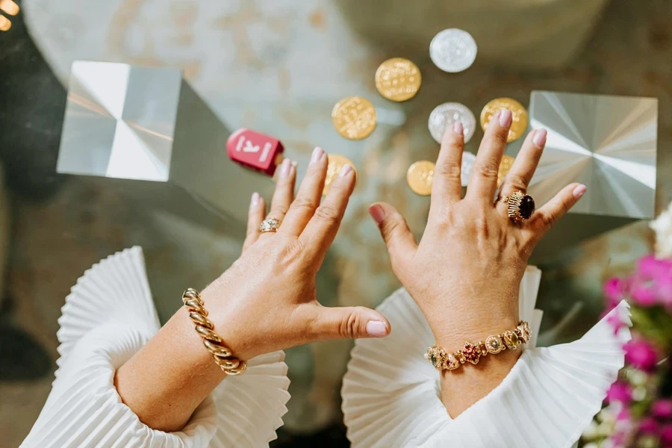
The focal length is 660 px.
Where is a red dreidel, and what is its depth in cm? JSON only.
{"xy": [254, 151], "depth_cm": 51.9}
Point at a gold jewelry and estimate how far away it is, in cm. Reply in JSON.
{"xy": [478, 349], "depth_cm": 37.8}
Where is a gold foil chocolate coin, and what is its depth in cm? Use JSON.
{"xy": [398, 79], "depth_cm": 52.4}
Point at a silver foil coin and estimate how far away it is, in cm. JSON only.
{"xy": [453, 50], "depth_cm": 52.5}
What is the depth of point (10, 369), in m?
0.52
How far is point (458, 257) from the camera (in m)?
0.39
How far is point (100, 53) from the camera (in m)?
0.56
